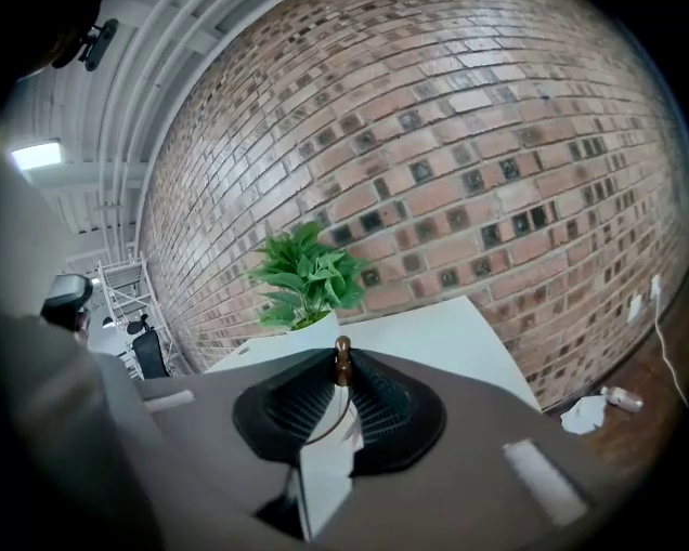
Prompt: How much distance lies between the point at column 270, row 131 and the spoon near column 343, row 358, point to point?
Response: around 23.5 inches

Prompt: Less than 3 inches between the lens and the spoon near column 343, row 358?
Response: no

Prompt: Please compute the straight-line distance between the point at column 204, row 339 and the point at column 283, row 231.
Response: around 44.4 inches

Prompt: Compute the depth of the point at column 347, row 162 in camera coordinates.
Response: around 13.1 inches

